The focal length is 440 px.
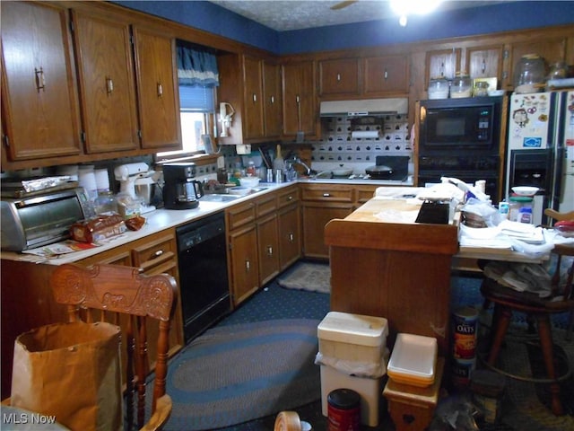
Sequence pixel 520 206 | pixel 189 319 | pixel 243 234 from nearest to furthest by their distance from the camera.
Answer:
pixel 520 206 < pixel 189 319 < pixel 243 234

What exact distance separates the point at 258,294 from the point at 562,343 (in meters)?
2.27

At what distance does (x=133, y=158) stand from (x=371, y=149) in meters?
2.68

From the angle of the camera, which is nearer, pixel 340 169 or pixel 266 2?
pixel 266 2

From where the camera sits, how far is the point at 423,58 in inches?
168

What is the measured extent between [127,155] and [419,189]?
1.97 metres

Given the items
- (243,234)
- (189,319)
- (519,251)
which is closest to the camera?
(519,251)

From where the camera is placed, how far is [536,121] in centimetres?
363

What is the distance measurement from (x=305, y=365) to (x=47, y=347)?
5.48 ft

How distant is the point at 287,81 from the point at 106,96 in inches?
100

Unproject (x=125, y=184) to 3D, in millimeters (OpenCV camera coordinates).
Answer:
(-1085, -207, 2939)

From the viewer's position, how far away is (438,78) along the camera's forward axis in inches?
164

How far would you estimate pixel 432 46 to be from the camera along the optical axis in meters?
4.23

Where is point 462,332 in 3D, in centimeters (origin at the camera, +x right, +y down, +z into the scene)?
(87, 58, 218)

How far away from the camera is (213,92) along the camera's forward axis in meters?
4.16

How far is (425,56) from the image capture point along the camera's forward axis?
14.0 feet

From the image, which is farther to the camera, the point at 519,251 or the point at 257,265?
the point at 257,265

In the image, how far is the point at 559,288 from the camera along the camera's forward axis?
212 cm

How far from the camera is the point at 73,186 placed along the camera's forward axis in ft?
7.88

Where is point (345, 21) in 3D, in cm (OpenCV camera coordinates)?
(60, -199, 451)

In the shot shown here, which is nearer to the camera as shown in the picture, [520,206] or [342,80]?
[520,206]

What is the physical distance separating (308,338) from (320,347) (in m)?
0.99

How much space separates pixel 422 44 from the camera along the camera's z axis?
426 cm
